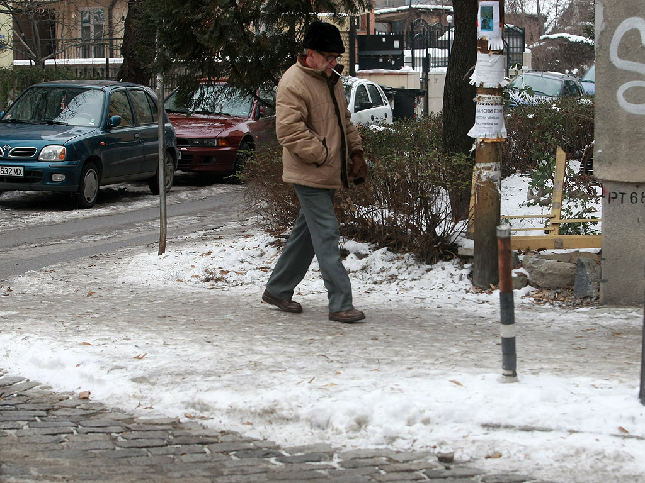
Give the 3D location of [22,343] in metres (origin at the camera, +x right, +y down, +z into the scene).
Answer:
(-1.98, 0.68, 11.34)

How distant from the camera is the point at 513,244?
563 inches

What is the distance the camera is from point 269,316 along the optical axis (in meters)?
12.9

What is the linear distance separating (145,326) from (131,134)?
1526 cm

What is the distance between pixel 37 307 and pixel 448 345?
4.10 meters

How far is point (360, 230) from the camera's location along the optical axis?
15421 mm

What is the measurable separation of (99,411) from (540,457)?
2666mm

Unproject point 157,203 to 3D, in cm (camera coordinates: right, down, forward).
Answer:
(-269, -62, 2789)

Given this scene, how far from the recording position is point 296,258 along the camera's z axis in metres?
12.7

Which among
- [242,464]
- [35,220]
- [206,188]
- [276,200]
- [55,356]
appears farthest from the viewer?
[206,188]

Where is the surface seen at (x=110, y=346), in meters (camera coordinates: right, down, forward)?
(-1.38, 0.69, 11.18)

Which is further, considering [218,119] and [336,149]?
[218,119]

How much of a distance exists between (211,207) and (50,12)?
26051 millimetres

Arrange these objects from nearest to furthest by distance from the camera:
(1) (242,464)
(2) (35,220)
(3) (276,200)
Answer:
1. (1) (242,464)
2. (3) (276,200)
3. (2) (35,220)

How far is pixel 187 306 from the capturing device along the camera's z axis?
44.8 feet

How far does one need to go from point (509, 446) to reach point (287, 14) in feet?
30.5

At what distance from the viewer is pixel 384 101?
37.0 metres

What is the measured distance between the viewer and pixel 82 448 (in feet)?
27.3

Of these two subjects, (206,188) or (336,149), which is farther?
(206,188)

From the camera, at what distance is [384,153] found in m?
16.2

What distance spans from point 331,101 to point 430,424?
4.03 metres

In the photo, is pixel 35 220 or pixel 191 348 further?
pixel 35 220

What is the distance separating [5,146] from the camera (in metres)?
24.6
